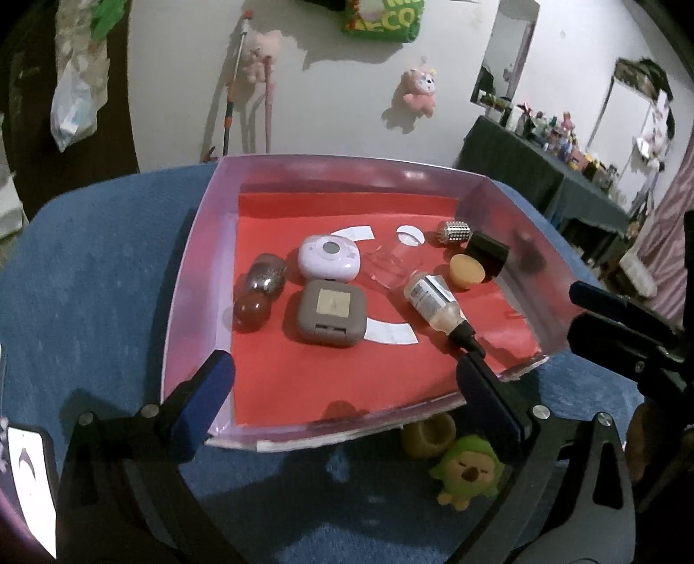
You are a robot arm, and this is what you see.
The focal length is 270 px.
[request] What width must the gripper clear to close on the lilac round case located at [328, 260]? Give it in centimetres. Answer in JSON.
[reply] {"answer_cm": 5.0}
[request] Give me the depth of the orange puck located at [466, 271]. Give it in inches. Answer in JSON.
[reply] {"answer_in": 9.2}
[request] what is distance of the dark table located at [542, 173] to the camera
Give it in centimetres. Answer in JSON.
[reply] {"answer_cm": 83.7}
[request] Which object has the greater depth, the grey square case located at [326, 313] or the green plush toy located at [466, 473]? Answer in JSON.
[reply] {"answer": "grey square case"}
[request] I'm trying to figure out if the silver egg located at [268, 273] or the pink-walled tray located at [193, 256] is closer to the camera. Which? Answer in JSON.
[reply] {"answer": "pink-walled tray"}
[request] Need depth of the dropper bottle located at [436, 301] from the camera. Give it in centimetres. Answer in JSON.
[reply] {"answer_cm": 19.2}
